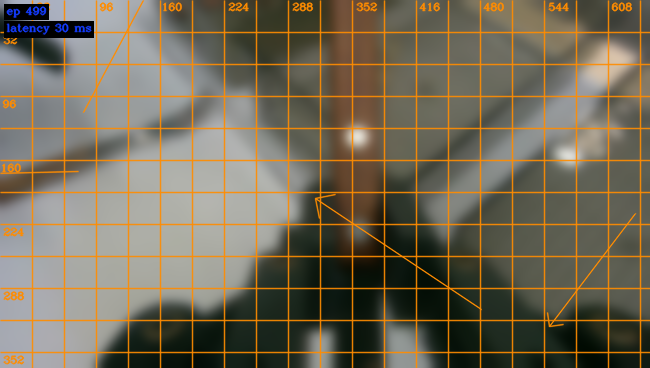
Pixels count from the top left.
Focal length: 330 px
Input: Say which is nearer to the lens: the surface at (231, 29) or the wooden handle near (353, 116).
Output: The wooden handle near (353, 116)
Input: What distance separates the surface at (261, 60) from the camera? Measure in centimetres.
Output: Roughly 20.2 cm
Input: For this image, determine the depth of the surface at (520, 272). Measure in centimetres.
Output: Roughly 21.1 cm
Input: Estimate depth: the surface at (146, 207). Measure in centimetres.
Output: Roughly 23.7 cm
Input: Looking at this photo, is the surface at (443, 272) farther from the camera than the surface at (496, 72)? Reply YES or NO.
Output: NO
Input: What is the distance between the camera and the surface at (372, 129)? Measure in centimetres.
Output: Roughly 8.7 cm
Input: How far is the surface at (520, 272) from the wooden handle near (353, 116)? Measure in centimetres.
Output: Roughly 18.6 cm
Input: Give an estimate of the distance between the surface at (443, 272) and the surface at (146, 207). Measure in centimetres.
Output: Roughly 22.9 cm
